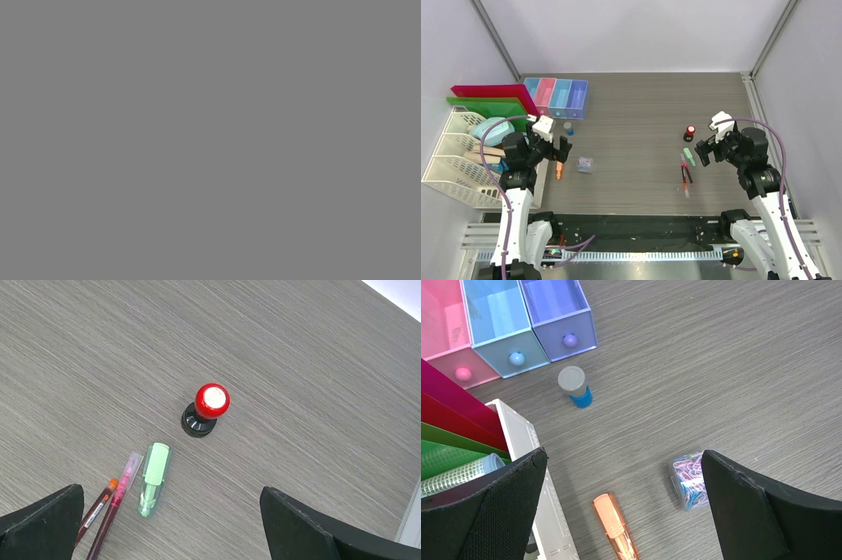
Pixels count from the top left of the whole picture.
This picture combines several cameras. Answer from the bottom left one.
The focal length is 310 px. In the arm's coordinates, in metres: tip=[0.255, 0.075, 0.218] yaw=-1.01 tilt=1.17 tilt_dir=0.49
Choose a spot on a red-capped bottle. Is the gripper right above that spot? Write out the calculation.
Red-capped bottle: pixel (207, 407)
Spot straight below the gripper: (140, 522)
Error right in the image ≈ 0.056 m
Error up in the image ≈ 0.109 m
Image right, in the arm's axes = (cos(yaw), sin(yaw)) = (cos(-1.01), sin(-1.01)) = (0.532, -0.847)
Image up, in the arm's axes = (-sin(yaw), cos(yaw)) = (0.847, 0.532)
Move = error right × image right + error up × image up = 0.056 × (0.532, -0.847) + 0.109 × (0.847, 0.532) = (0.122, 0.011) m
Goal = tip + move = (0.255, 0.075) + (0.122, 0.011) = (0.377, 0.086) m
Length of the move = √(0.122² + 0.011²) = 0.122 m
Lined up (within 0.02 m)? 0.122 ≥ 0.02, so no
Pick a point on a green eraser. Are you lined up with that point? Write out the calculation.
Green eraser: pixel (153, 480)
Spot straight below the gripper: (140, 522)
Error right in the image ≈ 0.011 m
Error up in the image ≈ 0.045 m
Image right, in the arm's axes = (cos(yaw), sin(yaw)) = (cos(-1.01), sin(-1.01)) = (0.532, -0.847)
Image up, in the arm's axes = (-sin(yaw), cos(yaw)) = (0.847, 0.532)
Move = error right × image right + error up × image up = 0.011 × (0.532, -0.847) + 0.045 × (0.847, 0.532) = (0.044, 0.015) m
Goal = tip + move = (0.255, 0.075) + (0.044, 0.015) = (0.299, 0.090) m
Length of the move = √(0.044² + 0.015²) = 0.046 m
Lined up (within 0.02 m)? 0.046 ≥ 0.02, so no
